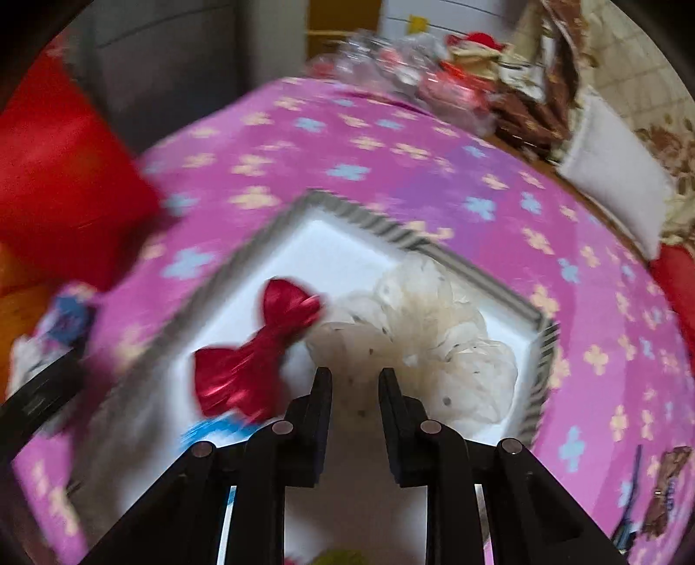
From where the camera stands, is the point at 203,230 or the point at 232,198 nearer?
the point at 203,230

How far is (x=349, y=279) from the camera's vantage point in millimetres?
201

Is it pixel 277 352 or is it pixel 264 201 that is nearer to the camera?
pixel 277 352

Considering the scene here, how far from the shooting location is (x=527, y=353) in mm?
174

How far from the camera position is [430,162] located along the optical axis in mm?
307

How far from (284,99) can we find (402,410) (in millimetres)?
480

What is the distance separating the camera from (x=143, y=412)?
137 millimetres

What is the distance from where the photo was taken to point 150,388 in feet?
0.466

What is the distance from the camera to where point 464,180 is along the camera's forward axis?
293 mm

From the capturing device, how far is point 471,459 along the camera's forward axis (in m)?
0.067

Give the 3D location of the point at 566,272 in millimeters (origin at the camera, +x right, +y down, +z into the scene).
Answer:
(252, -42, 236)

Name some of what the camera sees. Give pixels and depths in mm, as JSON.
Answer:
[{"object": "cream dotted scrunchie", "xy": [416, 330], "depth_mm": 159}, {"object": "red bow", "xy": [256, 356], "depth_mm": 144}]

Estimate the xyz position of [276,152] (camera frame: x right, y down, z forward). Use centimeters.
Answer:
(-9.2, -19.5, 28.5)

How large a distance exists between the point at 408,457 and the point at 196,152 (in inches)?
16.40

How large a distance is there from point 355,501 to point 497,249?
0.250m

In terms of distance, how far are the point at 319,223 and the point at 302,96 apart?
343 millimetres

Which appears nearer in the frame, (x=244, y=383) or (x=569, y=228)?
(x=244, y=383)

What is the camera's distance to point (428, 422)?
81mm
